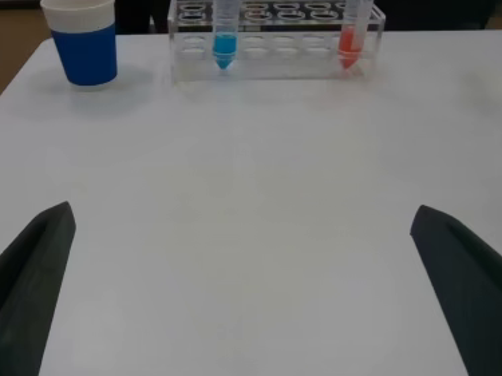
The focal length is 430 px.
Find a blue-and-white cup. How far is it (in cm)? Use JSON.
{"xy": [78, 15], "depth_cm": 43.1}
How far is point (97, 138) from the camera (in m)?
0.42
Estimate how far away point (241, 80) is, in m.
0.51
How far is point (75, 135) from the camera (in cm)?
42.8
